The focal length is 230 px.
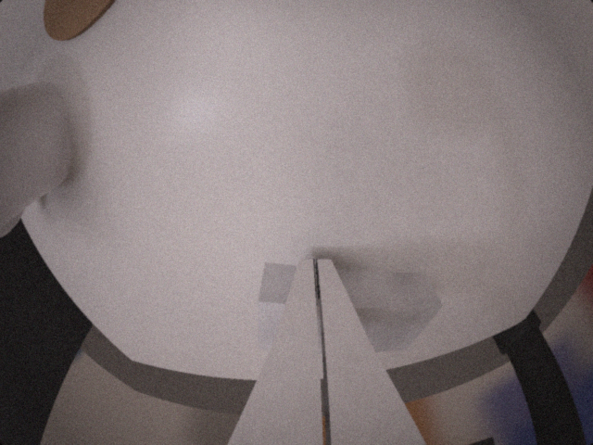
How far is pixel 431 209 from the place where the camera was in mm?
114

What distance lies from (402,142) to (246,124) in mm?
72

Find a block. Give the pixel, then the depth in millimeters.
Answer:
(372, 298), 117 millimeters

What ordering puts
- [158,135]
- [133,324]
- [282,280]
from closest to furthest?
[158,135] → [282,280] → [133,324]

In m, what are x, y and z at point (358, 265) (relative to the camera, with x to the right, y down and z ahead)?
(0.037, 0.026, 0.134)

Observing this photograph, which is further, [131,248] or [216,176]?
[131,248]

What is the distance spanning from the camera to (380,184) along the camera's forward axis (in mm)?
107

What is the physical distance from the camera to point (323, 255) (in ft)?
0.426

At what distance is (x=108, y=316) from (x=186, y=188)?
0.219 m

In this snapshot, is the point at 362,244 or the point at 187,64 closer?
the point at 187,64

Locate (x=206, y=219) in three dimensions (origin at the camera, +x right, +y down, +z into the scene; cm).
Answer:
(-4.9, -0.2, 11.8)

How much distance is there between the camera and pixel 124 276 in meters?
0.147

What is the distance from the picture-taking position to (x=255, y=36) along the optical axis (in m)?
0.072

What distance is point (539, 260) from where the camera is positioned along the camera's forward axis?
0.462 ft

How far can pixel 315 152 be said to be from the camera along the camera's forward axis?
0.326ft

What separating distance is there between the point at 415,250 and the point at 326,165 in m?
0.079

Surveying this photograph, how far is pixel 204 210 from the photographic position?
0.378ft

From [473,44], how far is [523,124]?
0.061 metres
